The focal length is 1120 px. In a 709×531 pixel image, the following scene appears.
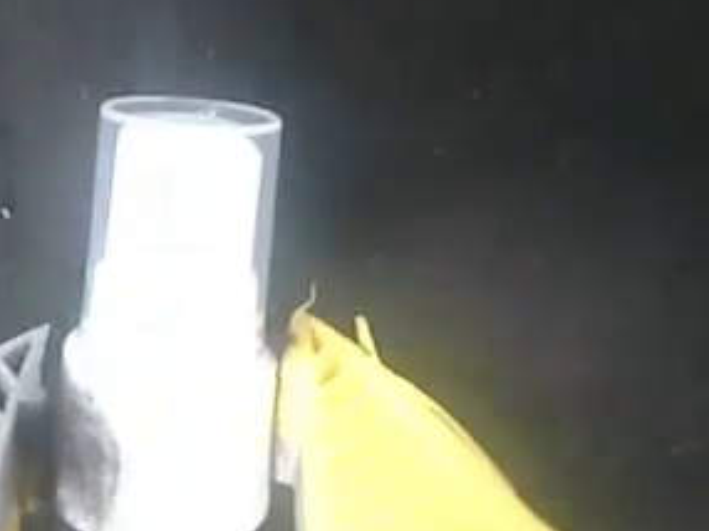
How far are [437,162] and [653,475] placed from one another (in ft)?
0.180

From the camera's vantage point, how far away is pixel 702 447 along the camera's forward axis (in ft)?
0.544

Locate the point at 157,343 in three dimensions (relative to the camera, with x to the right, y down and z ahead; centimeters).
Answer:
(-2.0, 0.8, 11.2)

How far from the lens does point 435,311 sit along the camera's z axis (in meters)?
0.157

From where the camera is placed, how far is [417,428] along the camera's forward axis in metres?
0.116

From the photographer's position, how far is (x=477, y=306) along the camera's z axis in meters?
0.157

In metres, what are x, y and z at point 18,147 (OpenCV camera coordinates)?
(-0.045, -0.016, 0.145)

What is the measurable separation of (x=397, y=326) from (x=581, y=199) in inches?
1.15

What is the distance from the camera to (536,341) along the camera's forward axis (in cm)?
15.9

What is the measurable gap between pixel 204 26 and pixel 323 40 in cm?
1.5

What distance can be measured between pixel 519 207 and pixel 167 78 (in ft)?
0.161

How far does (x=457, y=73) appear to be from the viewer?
0.477ft

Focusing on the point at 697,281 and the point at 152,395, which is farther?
the point at 697,281

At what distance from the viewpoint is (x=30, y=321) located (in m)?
0.154

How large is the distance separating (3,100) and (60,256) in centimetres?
2.3

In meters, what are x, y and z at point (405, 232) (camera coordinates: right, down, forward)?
(0.007, -0.004, 0.153)

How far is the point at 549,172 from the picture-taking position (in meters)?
0.151

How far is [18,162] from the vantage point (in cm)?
14.6

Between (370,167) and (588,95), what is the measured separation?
0.093 feet

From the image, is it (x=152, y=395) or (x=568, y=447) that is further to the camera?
(x=568, y=447)
